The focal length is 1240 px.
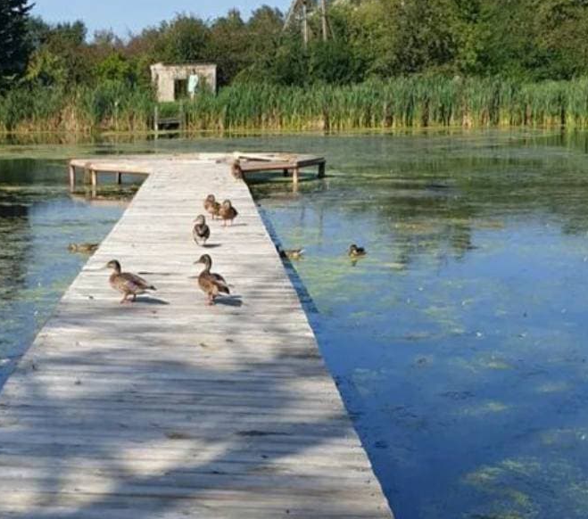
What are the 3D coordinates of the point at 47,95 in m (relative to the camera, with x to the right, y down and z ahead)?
(-6.07, -4.05, 30.67)

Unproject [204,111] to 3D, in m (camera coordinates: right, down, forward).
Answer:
(-2.13, -3.47, 29.81)

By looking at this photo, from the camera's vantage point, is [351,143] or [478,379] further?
[351,143]

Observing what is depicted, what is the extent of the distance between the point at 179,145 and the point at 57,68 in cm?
1806

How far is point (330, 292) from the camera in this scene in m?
8.70

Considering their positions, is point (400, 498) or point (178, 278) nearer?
point (400, 498)

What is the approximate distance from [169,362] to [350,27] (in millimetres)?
40665

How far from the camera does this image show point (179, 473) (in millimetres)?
3743

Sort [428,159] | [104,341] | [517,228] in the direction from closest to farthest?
1. [104,341]
2. [517,228]
3. [428,159]

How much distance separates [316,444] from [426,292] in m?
4.67

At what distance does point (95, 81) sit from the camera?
134 ft

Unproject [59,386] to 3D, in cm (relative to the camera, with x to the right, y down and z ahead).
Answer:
(-92, 50, 482)

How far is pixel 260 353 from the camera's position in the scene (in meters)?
5.55

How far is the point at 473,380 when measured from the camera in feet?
20.7

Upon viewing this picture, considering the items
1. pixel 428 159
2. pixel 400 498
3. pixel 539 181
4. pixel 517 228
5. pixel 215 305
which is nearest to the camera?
pixel 400 498

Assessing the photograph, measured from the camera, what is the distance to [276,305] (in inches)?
267

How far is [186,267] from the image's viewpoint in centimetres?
804

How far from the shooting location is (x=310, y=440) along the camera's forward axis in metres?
4.17

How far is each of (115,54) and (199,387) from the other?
41206 mm

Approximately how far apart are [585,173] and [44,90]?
1757 cm

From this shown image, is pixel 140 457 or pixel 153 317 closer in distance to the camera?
pixel 140 457

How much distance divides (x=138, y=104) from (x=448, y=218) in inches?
735

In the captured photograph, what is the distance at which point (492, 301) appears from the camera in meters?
8.36
